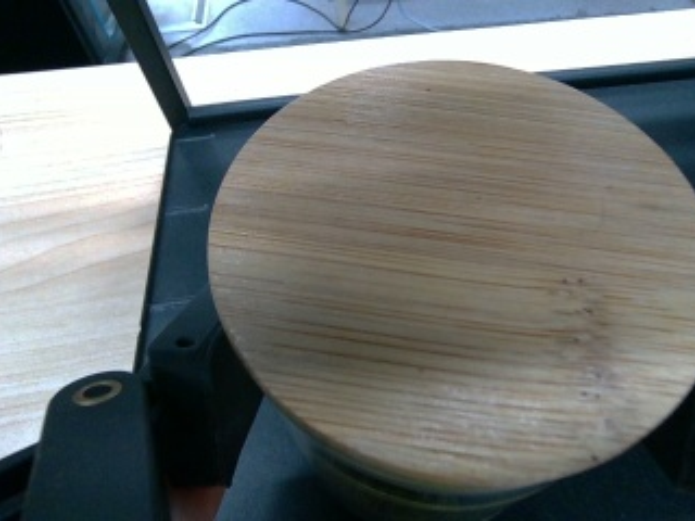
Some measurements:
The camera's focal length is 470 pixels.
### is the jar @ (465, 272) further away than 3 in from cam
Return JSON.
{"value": false}

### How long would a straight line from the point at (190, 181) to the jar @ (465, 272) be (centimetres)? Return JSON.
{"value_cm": 15.9}

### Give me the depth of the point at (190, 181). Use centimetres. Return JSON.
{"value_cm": 19.0}

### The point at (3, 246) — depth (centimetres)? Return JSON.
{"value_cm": 19.2}

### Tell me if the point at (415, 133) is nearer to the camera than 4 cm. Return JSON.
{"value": false}

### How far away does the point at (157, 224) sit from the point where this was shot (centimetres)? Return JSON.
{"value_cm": 18.0}

